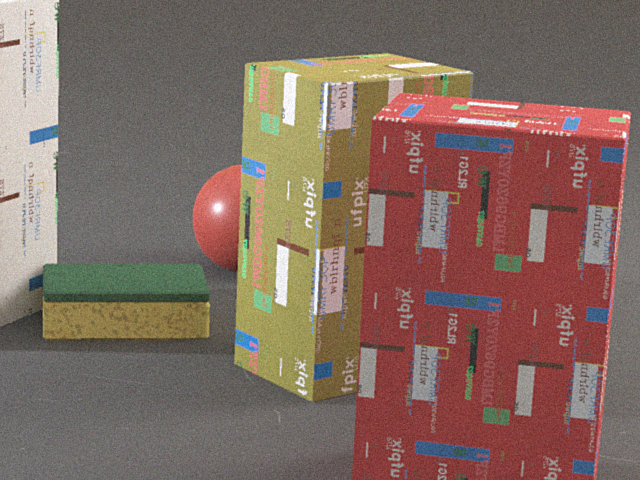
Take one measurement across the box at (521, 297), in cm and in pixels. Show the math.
Real size ≈ 9.9 cm
Opposite edges: (363, 285), (612, 305)
Apparent size = √((612 - 363)² + (305 - 285)²) = 250 px
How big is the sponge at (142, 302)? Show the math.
Real size ≈ 8.6 cm
Opposite edges: (43, 302), (208, 302)
Apparent size = 208 - 43 = 165 px
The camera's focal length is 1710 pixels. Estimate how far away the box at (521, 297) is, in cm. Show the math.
Distance = focal length × real size / apparent size = 1710 × 9.9 / 250 = 67.7 cm
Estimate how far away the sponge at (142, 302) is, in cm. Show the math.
Distance = focal length × real size / apparent size = 1710 × 8.6 / 165 = 89.1 cm
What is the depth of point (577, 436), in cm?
68.3
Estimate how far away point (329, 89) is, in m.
0.784
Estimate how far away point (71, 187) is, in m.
1.237
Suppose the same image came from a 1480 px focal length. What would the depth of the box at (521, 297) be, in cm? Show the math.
Distance = focal length × real size / apparent size = 1480 × 9.9 / 250 = 58.6 cm
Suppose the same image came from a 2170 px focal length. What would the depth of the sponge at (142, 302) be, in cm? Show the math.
Distance = focal length × real size / apparent size = 2170 × 8.6 / 165 = 113.1 cm
